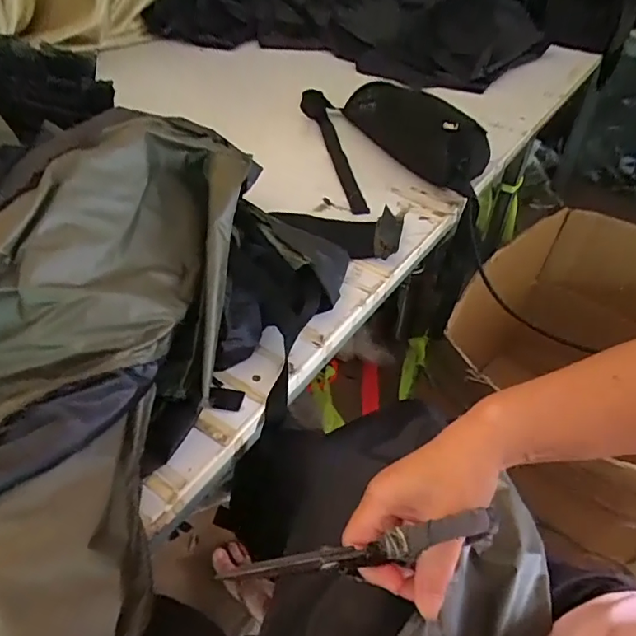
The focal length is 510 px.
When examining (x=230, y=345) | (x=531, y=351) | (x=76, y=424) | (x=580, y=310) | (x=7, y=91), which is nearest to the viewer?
(x=76, y=424)

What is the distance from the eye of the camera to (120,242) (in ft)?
1.408

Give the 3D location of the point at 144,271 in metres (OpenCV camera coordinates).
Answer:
(-0.147, -0.039, 0.435)

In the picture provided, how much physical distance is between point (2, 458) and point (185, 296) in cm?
18.6

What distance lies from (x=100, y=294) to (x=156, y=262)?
7.1 cm

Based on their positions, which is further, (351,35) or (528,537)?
(351,35)

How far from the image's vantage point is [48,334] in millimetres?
373

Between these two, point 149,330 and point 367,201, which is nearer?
point 149,330

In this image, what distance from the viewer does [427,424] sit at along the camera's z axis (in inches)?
20.33

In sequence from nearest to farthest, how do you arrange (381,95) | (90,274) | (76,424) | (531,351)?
(76,424)
(90,274)
(381,95)
(531,351)

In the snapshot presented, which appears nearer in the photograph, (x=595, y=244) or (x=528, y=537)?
(x=528, y=537)

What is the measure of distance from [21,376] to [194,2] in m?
1.069

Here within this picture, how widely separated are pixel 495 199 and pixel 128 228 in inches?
33.63

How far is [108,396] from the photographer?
0.361 m

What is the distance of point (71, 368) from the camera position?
37.5cm

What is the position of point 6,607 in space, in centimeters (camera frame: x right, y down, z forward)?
(-16.9, 15.7, 27.8)

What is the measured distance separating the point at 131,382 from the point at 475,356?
3.530ft

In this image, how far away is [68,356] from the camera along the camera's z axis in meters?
0.376

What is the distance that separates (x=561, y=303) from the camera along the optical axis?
118.3cm

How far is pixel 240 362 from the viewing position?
19.76 inches

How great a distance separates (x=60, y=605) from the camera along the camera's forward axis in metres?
0.290

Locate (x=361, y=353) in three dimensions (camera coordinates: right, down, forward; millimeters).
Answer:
(101, 84, 1199)

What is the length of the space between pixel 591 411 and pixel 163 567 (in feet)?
2.545
